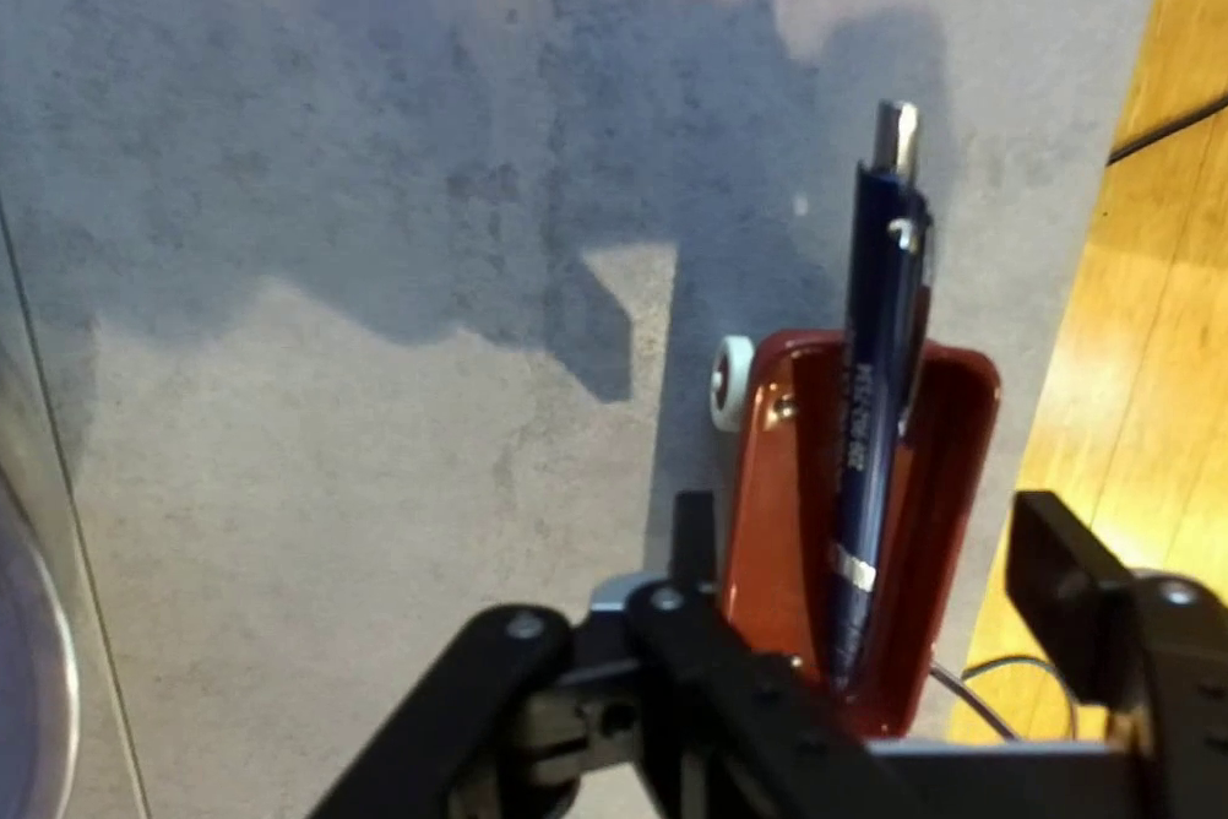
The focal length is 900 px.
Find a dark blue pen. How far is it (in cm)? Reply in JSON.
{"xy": [891, 228], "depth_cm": 14.5}
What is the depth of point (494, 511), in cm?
21.4
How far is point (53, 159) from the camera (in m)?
0.165
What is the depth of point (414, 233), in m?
0.182
